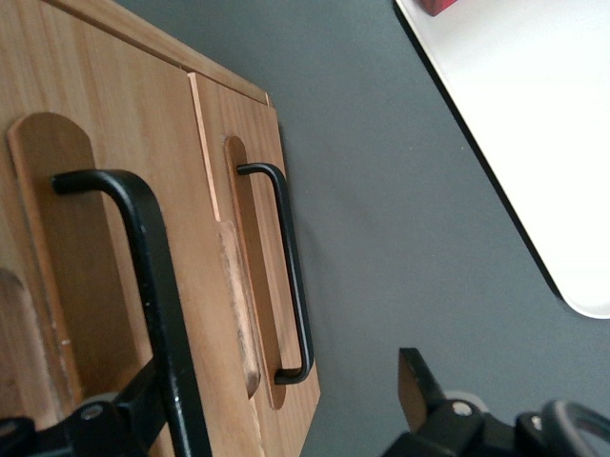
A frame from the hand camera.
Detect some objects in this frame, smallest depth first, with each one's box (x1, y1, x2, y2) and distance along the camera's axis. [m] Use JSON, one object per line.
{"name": "wooden cabinet", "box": [0, 0, 319, 457], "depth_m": 0.123}
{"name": "white tray", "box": [396, 0, 610, 318], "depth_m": 0.321}

